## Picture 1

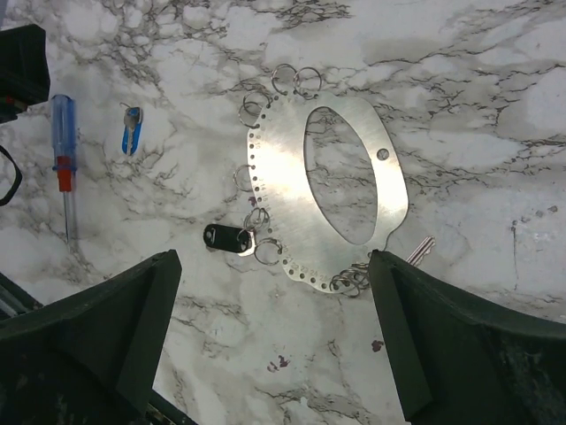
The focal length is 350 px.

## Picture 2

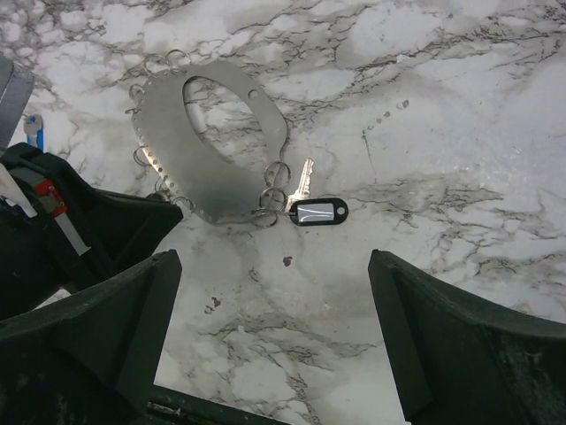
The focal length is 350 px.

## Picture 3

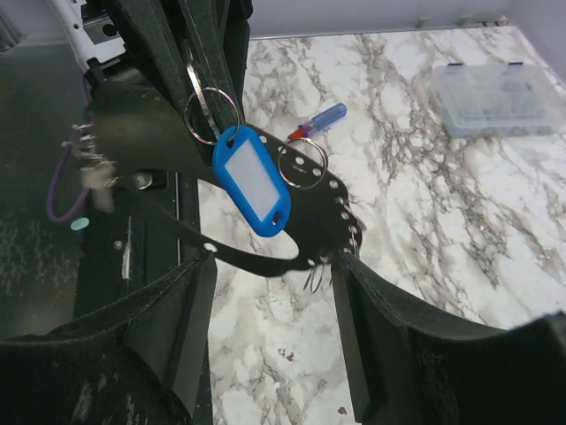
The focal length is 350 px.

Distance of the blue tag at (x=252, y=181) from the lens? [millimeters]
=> 123 mm
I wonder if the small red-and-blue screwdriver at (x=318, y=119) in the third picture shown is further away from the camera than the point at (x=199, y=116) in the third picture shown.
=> yes
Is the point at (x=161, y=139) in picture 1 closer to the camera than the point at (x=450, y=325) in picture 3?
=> no
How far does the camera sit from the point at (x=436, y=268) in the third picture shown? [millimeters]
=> 464 mm
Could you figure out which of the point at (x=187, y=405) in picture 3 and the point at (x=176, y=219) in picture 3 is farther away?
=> the point at (x=176, y=219) in picture 3
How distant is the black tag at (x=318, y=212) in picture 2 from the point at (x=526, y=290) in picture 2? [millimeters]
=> 160 mm
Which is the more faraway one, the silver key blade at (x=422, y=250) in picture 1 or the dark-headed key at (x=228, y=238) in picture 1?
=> the dark-headed key
